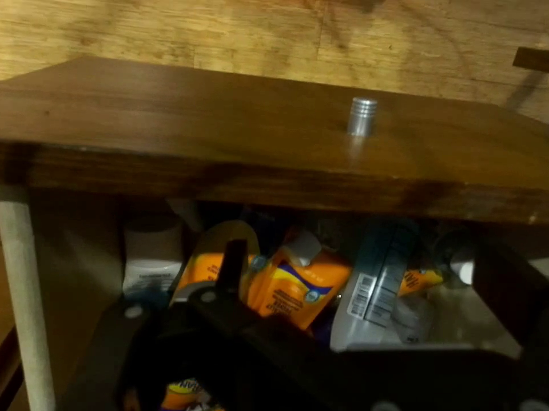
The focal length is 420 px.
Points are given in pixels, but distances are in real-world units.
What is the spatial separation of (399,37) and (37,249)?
3.499 ft

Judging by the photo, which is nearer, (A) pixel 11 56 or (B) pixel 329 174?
(B) pixel 329 174

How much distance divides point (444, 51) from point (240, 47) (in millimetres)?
524

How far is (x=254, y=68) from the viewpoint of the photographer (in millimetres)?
1048

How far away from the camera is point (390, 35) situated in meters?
1.048

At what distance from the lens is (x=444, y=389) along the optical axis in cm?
8.4

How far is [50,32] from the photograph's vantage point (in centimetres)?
97.3

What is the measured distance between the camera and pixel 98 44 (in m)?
0.992

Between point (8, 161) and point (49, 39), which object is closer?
point (8, 161)

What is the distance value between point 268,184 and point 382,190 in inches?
1.68

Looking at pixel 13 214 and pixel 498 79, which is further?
pixel 498 79

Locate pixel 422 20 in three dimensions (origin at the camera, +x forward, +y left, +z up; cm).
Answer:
(104.0, -36.9, 46.2)

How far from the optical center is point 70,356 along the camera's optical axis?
0.214m

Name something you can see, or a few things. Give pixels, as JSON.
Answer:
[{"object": "grey bottle", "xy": [378, 279]}]

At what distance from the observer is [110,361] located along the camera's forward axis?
0.091m

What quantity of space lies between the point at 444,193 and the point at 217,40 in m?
0.962

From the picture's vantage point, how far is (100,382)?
0.281 ft

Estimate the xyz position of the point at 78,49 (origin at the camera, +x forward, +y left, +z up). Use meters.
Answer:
(0.993, 0.460, 0.365)
